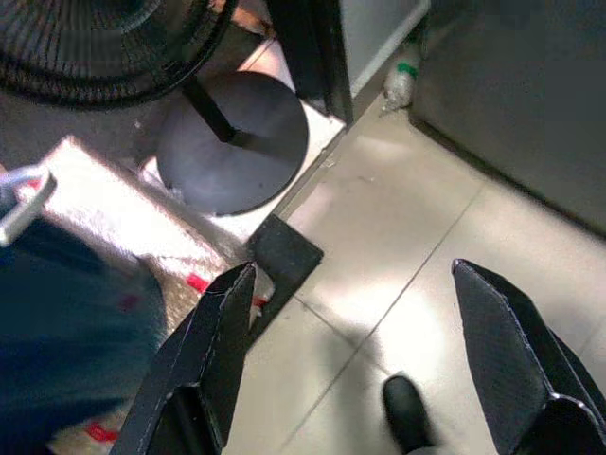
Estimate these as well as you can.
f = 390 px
What's the distance between the point at <564, 230> and the point at <264, 52>, in cm? Format: JSON
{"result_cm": 72.9}
What's the distance between the point at <220, 228> and the point at <348, 376>, in cm? Format: JSON
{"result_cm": 37.3}
What's the distance between the point at <105, 57> and the point at <578, 319>, in cm? Format: JSON
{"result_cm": 80.7}
Identify whichever of the point at <220, 228> and the point at <264, 52> lies farther from the camera. Format: JSON
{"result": "point at <264, 52>"}
Distance of the point at <348, 376> from the lens, in cm? Format: JSON
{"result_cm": 71.1}
How far is the point at <564, 230> from where the picture was taken, in cm? Format: JSON
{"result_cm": 71.2}
